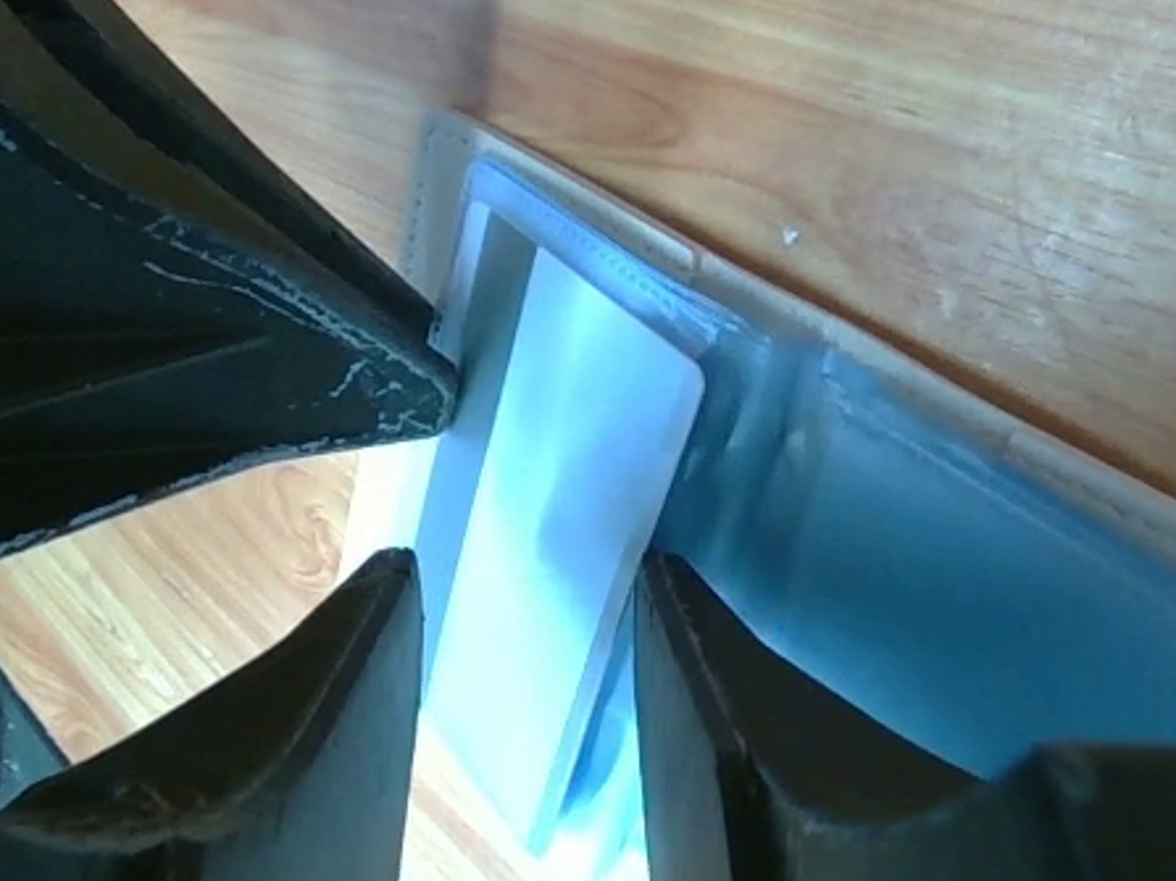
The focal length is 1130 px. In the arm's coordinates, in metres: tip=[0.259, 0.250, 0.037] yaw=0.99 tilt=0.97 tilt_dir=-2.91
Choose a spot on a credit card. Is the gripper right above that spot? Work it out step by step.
Credit card: at (564, 474)
Spot straight below the gripper: (566, 546)
Offset right in the image: about -0.002 m
Offset up in the image: about 0.010 m
Image right, in the arm's axes = (cos(yaw), sin(yaw)) = (cos(0.99), sin(0.99)) = (0.549, 0.836)
Image up, in the arm's axes = (-sin(yaw), cos(yaw)) = (-0.836, 0.549)
Move = offset right * image right + offset up * image up = -0.002 * (0.549, 0.836) + 0.010 * (-0.836, 0.549) = (-0.009, 0.004) m
Goal = tip + move = (0.259, 0.250) + (-0.009, 0.004) = (0.250, 0.254) m
Length of the move = sqrt((-0.009)^2 + 0.004^2) = 0.010 m
Lined up (within 0.02 m)? 0.010 < 0.02, so yes
